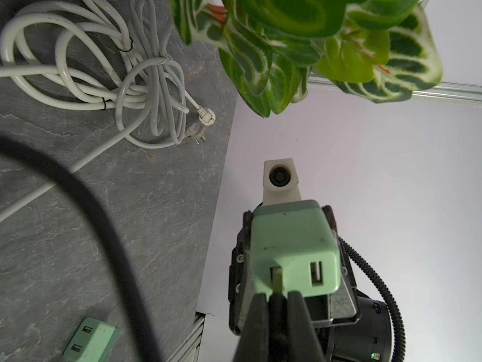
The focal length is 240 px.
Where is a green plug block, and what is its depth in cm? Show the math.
Position in the image: (88, 348)
Edges: (74, 334), (109, 351)
Size in the image = √((109 - 74)² + (351 - 334)²) = 39 px
Real size ≈ 4.7 cm
Depth = focal length × real size / size in the image = 240 × 4.7 / 39 = 28.9 cm
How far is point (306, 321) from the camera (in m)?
0.071
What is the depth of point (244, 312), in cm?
13.6
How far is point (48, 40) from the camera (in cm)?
20.8
